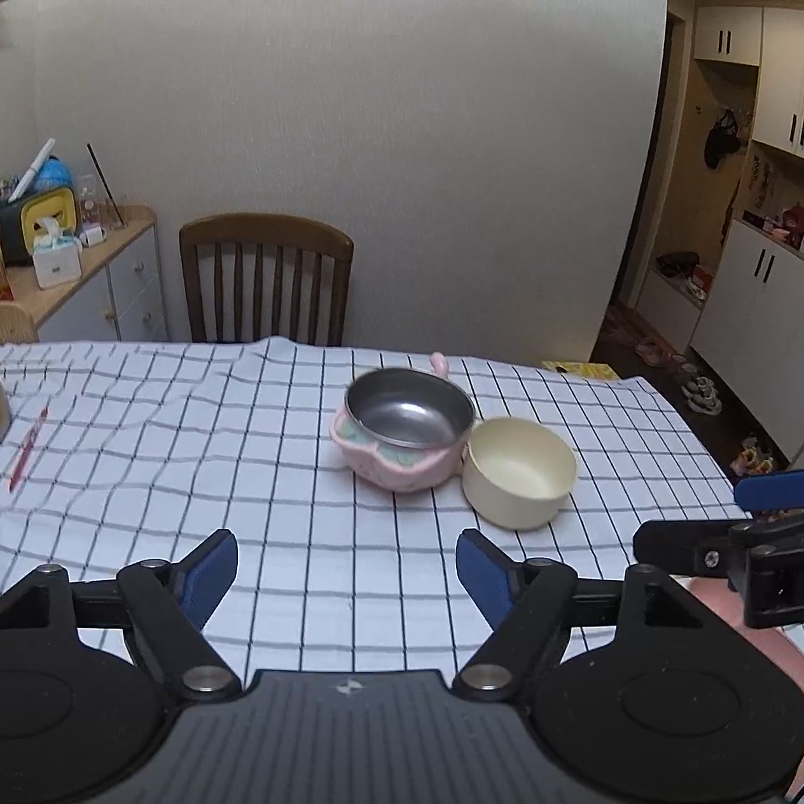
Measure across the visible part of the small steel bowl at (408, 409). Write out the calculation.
Actual size ≈ 12.5 cm
Edges: (345, 396), (473, 421)
Size in pixels = √((473 - 345)² + (421 - 396)²) = 130 px
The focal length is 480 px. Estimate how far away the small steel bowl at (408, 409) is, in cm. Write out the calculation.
Distance = focal length · actual size / size in pixels = 480 · 12.5 / 130 = 46.2 cm
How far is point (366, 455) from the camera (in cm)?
40.5
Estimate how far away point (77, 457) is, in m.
0.45
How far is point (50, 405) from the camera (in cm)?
51.3
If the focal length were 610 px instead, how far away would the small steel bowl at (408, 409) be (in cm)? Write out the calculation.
Distance = focal length · actual size / size in pixels = 610 · 12.5 / 130 = 58.7 cm
